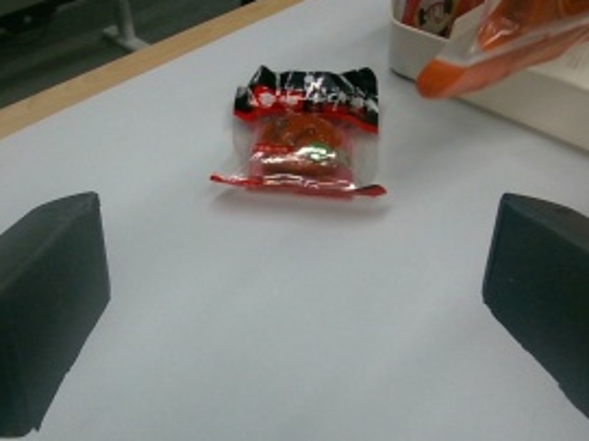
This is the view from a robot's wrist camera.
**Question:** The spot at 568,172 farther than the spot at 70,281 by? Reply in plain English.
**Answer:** Roughly 281 millimetres.

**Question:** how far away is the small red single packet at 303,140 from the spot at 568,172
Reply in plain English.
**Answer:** approx 199 millimetres

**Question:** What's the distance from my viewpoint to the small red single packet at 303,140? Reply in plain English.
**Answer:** It's about 340 millimetres away.

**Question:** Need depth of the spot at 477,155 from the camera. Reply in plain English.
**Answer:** 371 millimetres.

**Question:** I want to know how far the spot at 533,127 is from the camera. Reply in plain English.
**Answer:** Maybe 387 millimetres.

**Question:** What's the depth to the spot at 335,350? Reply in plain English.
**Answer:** The camera is 250 millimetres from the spot at 335,350.

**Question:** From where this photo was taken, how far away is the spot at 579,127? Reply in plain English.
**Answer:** The camera is 362 millimetres from the spot at 579,127.

